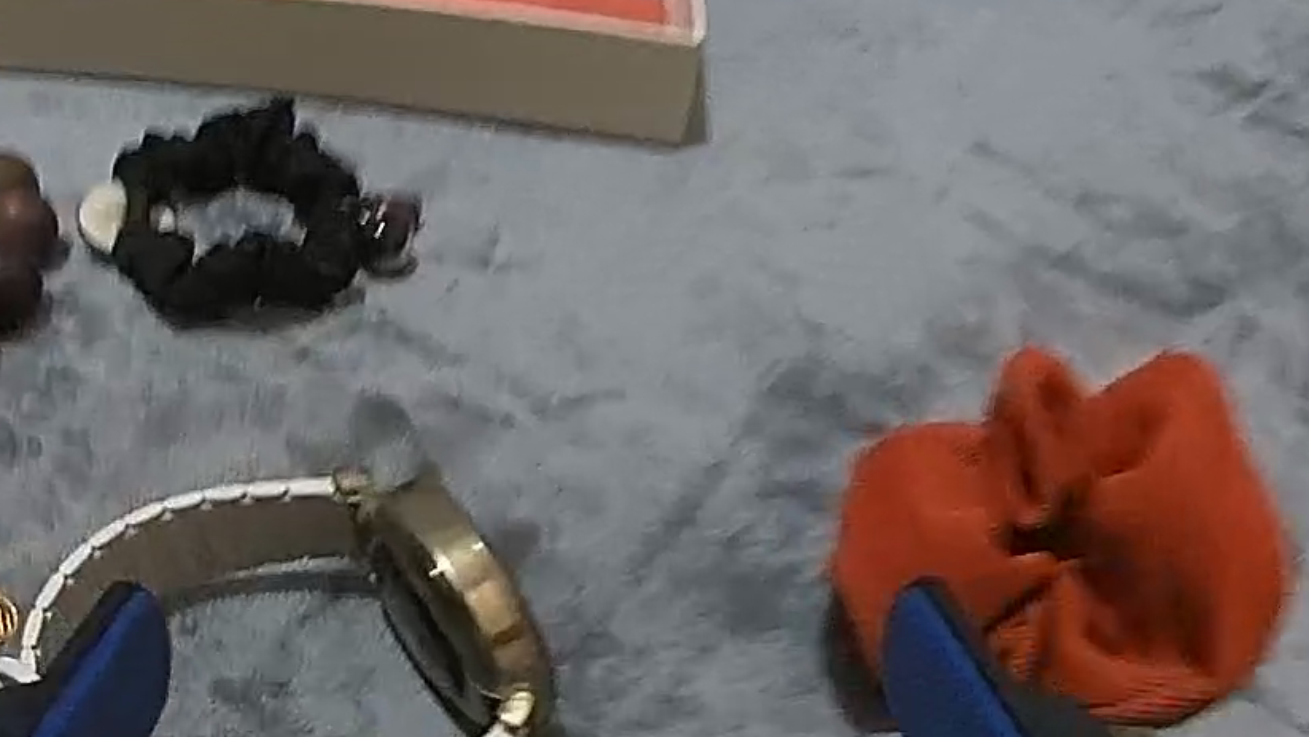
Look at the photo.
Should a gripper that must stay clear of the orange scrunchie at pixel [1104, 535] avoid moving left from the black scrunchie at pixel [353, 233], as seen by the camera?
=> No
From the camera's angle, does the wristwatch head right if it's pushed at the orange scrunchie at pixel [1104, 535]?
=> Yes
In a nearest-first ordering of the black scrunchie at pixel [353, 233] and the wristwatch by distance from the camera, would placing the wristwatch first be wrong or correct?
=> Correct
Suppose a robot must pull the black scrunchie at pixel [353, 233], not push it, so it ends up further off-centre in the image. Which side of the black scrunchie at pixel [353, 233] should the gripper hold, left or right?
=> Left
